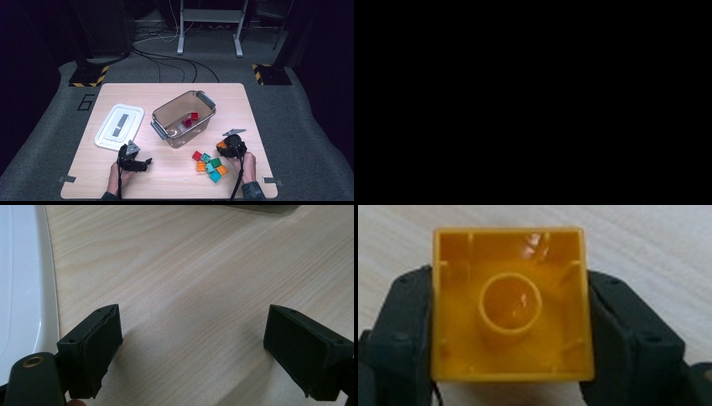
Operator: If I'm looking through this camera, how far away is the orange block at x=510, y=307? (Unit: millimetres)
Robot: 95 millimetres
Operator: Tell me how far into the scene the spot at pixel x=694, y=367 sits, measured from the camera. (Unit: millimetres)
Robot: 76 millimetres
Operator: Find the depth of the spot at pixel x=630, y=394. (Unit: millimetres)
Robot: 78 millimetres
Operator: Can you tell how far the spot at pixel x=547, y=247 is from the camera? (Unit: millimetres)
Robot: 96 millimetres
